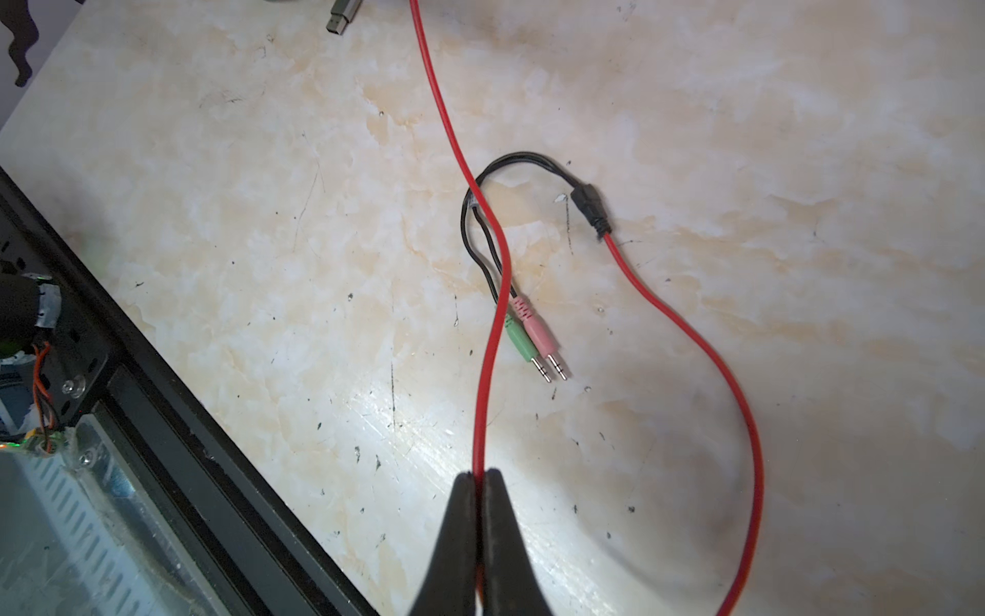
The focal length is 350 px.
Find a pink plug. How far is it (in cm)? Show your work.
Pixel: (531, 322)
Opposite edges: (516, 296), (566, 379)
Apparent span = sqrt((566 - 516)**2 + (379 - 296)**2) = 97 px
Real span ~ 5.0 cm
Depth = focal length * real span / apparent span = 350 * 5.0 / 97 = 18.0 cm
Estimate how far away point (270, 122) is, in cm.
27.6
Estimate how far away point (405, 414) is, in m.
0.202
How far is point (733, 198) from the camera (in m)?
0.178
